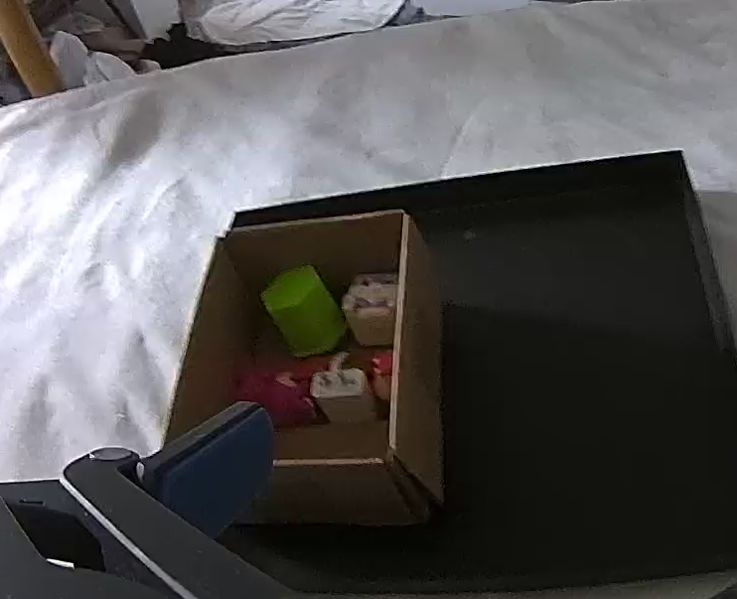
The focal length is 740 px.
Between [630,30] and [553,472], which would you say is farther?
[630,30]

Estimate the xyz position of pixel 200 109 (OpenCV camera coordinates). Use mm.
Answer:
(-234, -250, 962)

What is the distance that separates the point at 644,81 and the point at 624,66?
3.9cm

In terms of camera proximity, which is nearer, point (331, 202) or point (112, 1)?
point (331, 202)

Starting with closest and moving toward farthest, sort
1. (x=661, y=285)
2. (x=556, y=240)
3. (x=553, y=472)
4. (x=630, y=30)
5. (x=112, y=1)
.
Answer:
(x=553, y=472) → (x=661, y=285) → (x=556, y=240) → (x=630, y=30) → (x=112, y=1)

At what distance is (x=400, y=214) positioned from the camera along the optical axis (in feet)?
1.79

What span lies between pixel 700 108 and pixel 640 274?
0.23 metres

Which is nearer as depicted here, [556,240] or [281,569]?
[281,569]

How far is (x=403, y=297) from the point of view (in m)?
0.50

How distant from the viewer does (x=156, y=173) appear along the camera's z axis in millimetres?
899

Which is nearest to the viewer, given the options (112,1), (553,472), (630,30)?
(553,472)

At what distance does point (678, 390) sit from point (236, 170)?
1.823 feet

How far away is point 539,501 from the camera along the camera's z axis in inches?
18.63

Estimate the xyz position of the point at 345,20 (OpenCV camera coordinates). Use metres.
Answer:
(-0.083, -0.776, 1.973)

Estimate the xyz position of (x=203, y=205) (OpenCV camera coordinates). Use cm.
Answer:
(-18.9, -10.3, 81.6)

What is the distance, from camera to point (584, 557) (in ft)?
1.44

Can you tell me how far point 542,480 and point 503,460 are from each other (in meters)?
0.03

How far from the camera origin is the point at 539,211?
25.34 inches

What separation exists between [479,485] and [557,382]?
99 millimetres

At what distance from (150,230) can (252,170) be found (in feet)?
0.45

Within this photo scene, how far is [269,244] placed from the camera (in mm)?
586

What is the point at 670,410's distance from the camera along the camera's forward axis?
484mm

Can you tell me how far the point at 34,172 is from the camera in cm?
100.2
